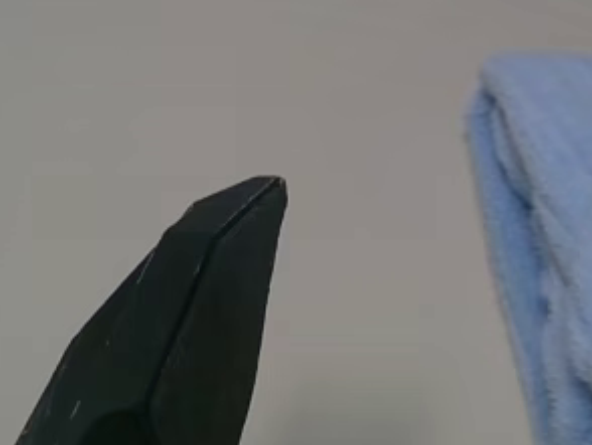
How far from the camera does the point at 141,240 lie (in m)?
0.219

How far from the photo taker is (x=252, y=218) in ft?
0.369

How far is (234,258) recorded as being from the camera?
106mm

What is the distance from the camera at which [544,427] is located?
178mm

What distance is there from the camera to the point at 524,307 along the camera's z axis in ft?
0.660

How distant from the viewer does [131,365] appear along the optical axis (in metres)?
0.085

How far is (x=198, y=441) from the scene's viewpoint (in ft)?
0.307

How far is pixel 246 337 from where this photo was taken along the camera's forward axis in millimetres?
110
